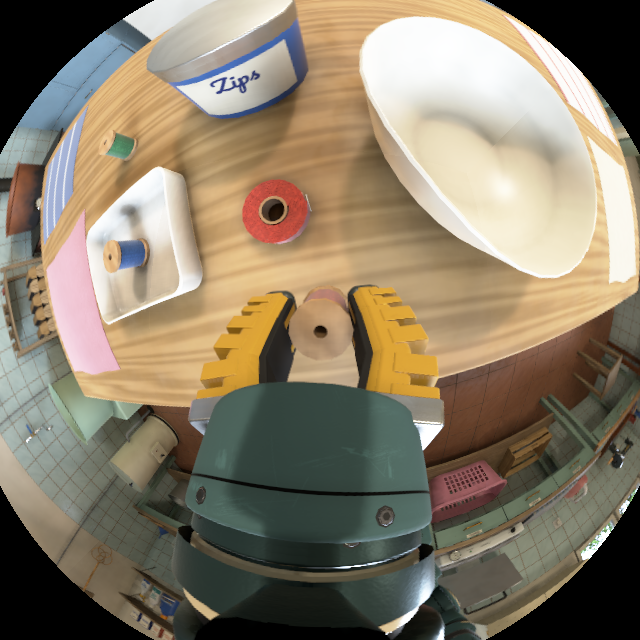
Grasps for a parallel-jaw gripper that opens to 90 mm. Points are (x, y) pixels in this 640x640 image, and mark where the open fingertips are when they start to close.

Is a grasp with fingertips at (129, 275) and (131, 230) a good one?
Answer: Yes

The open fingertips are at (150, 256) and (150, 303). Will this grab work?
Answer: No

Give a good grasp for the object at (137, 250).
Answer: [[132, 228], [133, 278]]

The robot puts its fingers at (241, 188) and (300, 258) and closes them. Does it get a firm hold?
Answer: Yes

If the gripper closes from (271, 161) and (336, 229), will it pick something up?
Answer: No

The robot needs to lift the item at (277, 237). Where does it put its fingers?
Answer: [[254, 251], [303, 176]]

